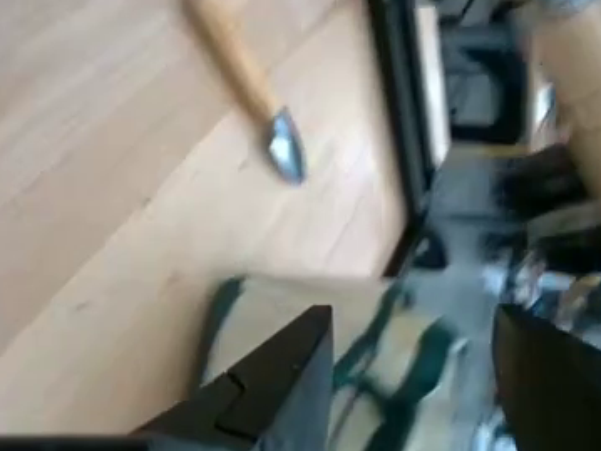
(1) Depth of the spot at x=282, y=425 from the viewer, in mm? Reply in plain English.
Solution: From where the picture was taken, the spot at x=282, y=425 is about 65 mm away.
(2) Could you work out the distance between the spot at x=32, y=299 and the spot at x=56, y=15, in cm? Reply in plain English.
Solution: From the spot at x=32, y=299 to the spot at x=56, y=15 it is 12.2 cm.
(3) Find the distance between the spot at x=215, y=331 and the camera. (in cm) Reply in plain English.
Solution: In this image, the depth of the spot at x=215, y=331 is roughly 34.7 cm.
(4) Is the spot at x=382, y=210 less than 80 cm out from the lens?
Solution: Yes
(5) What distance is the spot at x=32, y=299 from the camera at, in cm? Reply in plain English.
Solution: In this image, the depth of the spot at x=32, y=299 is roughly 24.8 cm.
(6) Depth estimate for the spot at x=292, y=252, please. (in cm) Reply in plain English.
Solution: Along the camera's viewing axis, the spot at x=292, y=252 is 43.5 cm out.
